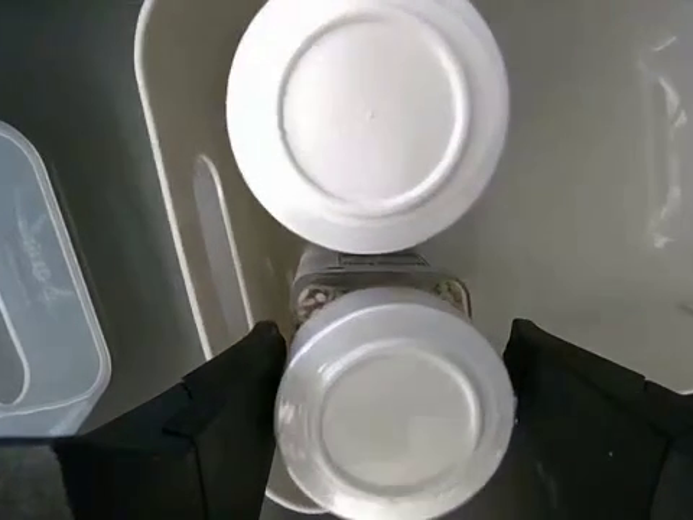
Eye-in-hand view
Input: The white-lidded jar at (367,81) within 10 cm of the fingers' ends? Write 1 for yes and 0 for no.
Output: 1
